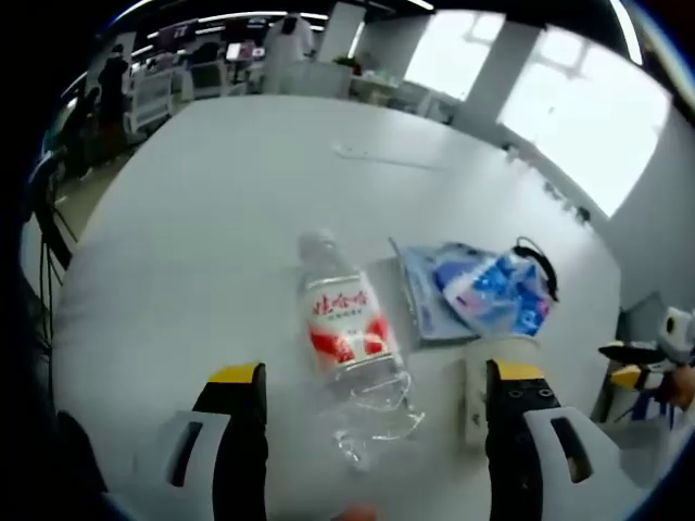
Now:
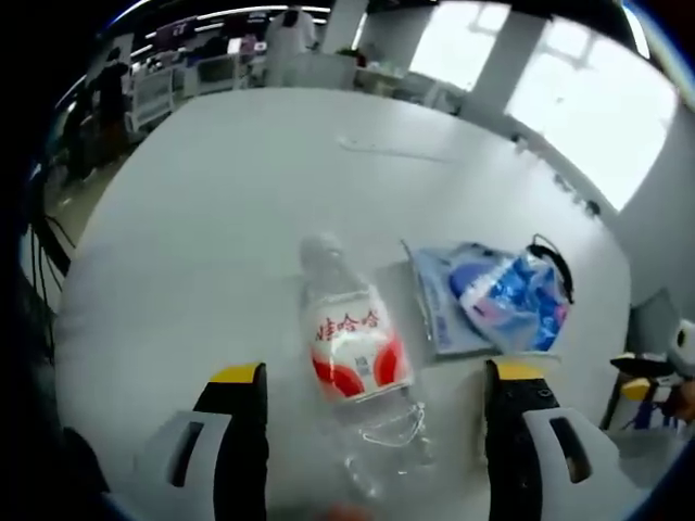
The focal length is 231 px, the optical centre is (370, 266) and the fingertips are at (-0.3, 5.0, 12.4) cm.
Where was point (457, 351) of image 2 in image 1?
[441, 337]
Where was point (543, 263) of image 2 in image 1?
[525, 261]
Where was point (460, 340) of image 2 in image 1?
[444, 328]
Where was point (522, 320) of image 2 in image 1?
[501, 309]
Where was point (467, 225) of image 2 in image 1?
[458, 230]
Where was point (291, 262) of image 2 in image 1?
[288, 257]
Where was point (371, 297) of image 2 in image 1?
[362, 281]
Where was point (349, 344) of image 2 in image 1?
[342, 318]
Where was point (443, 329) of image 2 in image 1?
[428, 318]
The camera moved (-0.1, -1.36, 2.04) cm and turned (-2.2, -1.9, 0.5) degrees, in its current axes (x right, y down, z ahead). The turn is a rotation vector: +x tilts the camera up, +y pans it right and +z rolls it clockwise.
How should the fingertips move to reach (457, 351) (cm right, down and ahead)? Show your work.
In image 1: (441, 337)
Lens distortion: too large to triangulate
Depth by eye ≈ 16.4 cm
Right of the camera ≈ 6.9 cm
Down from the camera ≈ 6.6 cm
From the fingertips = (right, down, depth) - fingertips = (6.9, 6.6, 16.4) - (-0.3, 5.0, 12.4) = (7.2, 1.6, 4.0) cm
Between the fingers? no
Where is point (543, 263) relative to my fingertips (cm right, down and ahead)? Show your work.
In image 1: (525, 261)
Lens distortion: large, but it mostly cancels out here
Corrected for the turn = (525, 261) rotated by (2.2, 1.9, -0.5) degrees = (537, 250)
Shift in y = 250 - 263 = -13 px
Pixels from centre = 250 - 266 = -16 px
Depth = (focal length × move down - pixels from centre × move ahead) / shift = (231 × (-1.36) - (-16) × 2.04) / (-13) = (-314.16 - (-32.64)) / (-13) = -281.52 / (-13) = 21.7 cm
Right of the camera ≈ 20.4 cm
Down from the camera ≈ -0.4 cm
From the fingertips = (right, down, depth) - fingertips = (20.4, -0.4, 21.7) - (-0.3, 5.0, 12.4) = (20.7, -5.4, 9.3) cm
Between the fingers? no
